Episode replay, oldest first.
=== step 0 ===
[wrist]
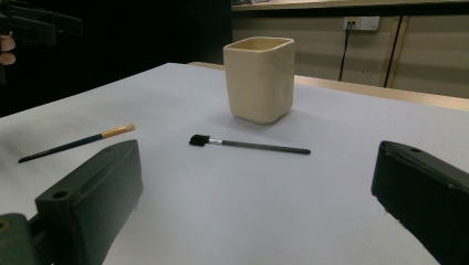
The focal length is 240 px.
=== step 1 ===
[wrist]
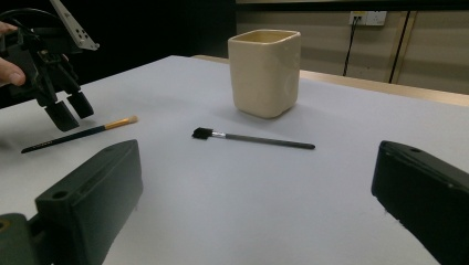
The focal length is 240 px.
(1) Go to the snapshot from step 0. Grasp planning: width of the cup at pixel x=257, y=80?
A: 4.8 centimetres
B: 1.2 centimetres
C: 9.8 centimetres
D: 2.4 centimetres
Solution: C
